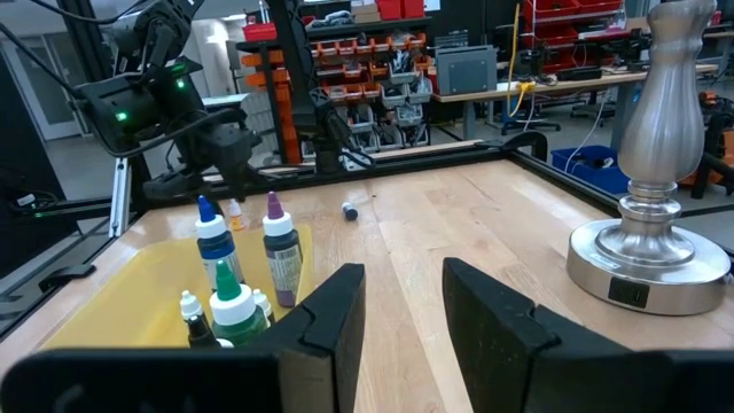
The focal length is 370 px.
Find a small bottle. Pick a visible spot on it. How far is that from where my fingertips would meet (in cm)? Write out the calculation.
Where the fingertips would meet: at (405, 271), depth ≈ 10.9 cm
Small bottle: at (281, 241), depth ≈ 35.2 cm
Forward = object depth − fingertip depth = 35.2 − 10.9 = 24.3 cm
Right of the fingertips ≈ -9.4 cm
Down from the fingertips ≈ 1.3 cm
Straight-line distance = √(forward² + right² + down²) = √(24.3² + (-9.4)² + 1.3²) = 26.1 cm
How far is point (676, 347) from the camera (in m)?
0.29
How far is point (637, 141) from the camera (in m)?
0.31
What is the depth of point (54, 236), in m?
2.37
